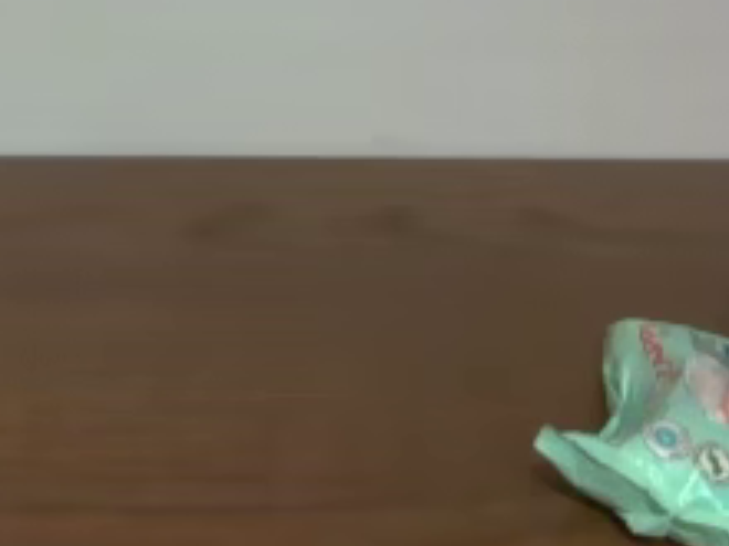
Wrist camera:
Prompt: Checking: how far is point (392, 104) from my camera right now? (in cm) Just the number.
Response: 61.1

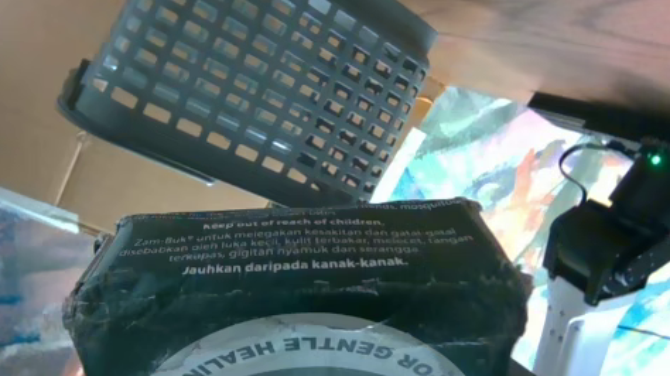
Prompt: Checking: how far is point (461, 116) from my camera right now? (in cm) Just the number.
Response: 105.8

